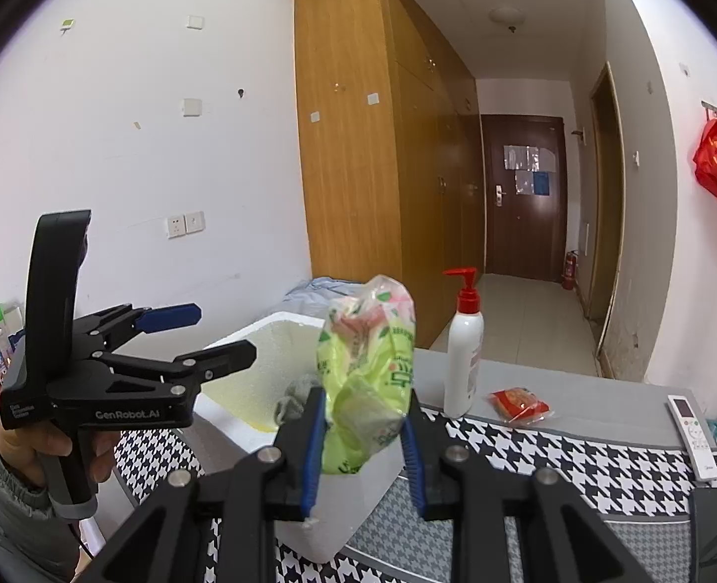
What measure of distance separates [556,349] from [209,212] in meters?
2.286

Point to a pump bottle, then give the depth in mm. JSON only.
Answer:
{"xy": [462, 362], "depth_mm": 346}

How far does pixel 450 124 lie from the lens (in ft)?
6.764

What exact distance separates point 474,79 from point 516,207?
170.3 cm

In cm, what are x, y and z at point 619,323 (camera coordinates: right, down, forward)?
(156.0, 14.7, 131.7)

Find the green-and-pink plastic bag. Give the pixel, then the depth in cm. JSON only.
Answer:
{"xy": [368, 372], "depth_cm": 11.0}

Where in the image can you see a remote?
[691, 434]

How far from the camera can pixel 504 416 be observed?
1.175 ft

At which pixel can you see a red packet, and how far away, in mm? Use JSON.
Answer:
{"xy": [520, 402], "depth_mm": 349}

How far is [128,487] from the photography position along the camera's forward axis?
0.250 m

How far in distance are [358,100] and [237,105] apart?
0.597 metres

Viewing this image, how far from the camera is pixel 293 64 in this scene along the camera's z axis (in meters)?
1.409

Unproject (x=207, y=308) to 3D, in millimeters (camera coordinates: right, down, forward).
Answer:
(-668, 64, 1235)

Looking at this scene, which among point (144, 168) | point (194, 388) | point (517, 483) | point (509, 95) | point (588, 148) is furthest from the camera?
point (509, 95)

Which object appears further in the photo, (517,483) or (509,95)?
(509,95)

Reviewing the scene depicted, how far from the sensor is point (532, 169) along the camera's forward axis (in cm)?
298.1

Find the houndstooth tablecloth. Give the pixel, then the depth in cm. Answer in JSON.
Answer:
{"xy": [585, 471], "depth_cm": 23.4}

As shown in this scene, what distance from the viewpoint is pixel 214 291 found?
4.141 feet

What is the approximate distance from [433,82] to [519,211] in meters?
2.153

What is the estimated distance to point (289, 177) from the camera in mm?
1561

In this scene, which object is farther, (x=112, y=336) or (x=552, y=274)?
(x=552, y=274)

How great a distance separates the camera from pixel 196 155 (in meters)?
1.082
